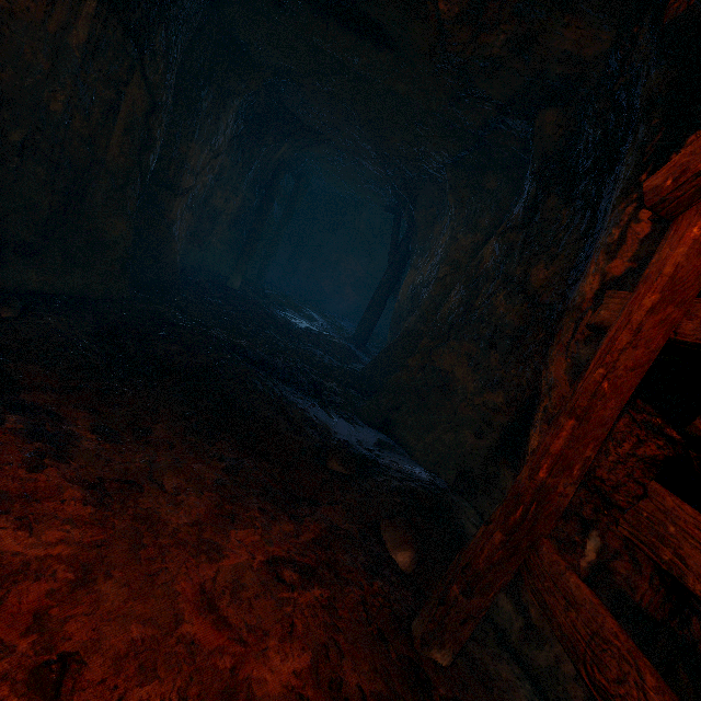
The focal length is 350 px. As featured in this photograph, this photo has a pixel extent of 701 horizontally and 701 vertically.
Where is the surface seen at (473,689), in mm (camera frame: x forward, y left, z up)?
(1992, -700, -1927)

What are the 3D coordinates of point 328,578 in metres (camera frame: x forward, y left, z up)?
(2.12, 0.14, -1.38)

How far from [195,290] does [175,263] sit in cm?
117

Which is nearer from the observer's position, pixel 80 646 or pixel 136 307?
pixel 80 646

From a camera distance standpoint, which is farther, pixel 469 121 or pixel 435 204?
pixel 435 204

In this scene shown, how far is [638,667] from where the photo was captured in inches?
47.3

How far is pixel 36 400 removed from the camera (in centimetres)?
260

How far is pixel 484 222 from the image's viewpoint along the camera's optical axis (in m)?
6.06

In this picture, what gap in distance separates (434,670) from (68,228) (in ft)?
18.1

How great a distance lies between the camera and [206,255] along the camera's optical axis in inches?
403

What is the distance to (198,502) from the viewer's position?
7.54ft

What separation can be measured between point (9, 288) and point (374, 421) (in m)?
4.63

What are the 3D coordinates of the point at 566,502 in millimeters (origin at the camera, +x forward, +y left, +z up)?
(1752, -1081, -758)

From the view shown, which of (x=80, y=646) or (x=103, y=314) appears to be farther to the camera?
(x=103, y=314)

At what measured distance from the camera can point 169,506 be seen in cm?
218

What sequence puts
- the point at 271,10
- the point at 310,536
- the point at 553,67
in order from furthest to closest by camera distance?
the point at 271,10
the point at 553,67
the point at 310,536

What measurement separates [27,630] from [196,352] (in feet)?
10.3

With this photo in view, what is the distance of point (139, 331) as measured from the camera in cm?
431

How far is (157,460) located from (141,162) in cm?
432

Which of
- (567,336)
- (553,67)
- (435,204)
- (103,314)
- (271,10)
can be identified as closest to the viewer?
(567,336)

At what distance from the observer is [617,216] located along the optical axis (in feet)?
8.55

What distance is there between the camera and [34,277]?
160 inches

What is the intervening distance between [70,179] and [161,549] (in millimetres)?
4365
